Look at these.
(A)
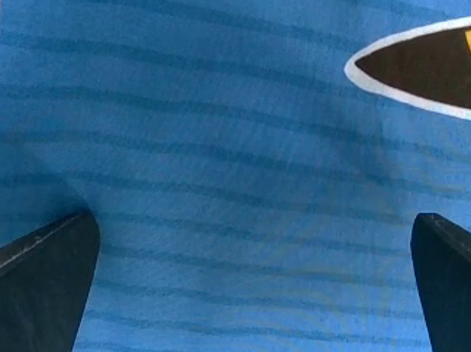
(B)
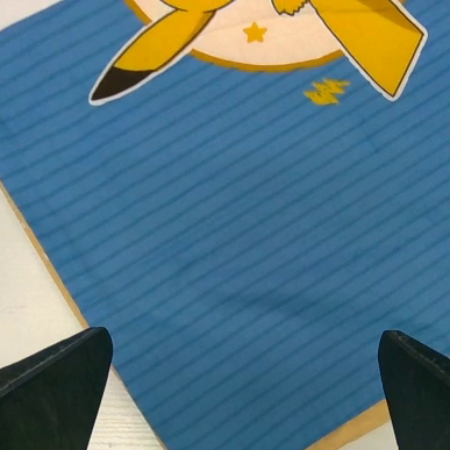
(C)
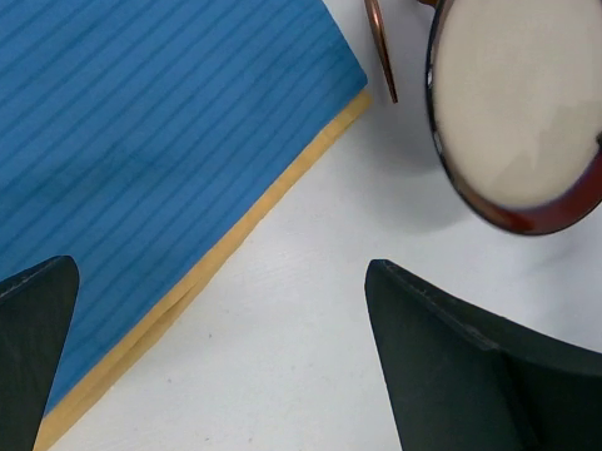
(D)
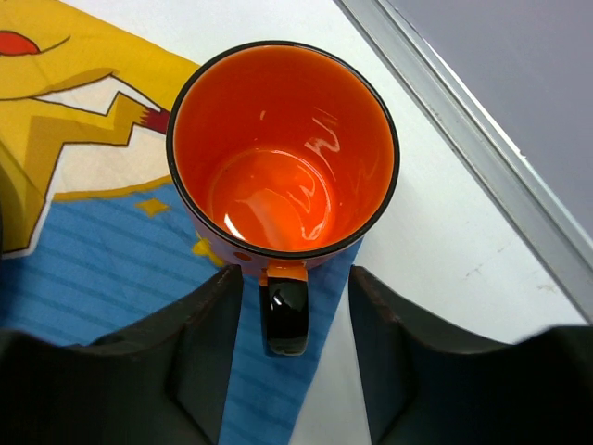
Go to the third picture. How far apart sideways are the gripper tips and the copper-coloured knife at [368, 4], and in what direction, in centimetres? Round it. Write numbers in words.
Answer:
Right eleven centimetres
